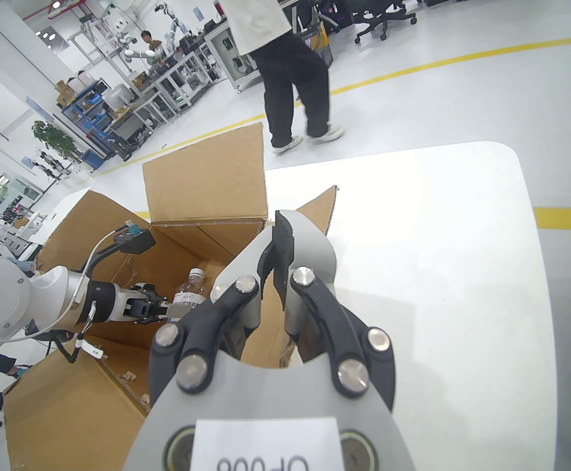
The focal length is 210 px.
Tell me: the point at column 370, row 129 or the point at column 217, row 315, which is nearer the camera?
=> the point at column 217, row 315
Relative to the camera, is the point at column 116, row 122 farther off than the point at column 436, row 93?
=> yes
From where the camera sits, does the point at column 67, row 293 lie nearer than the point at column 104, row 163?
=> yes
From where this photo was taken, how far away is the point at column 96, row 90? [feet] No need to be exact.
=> 14 feet
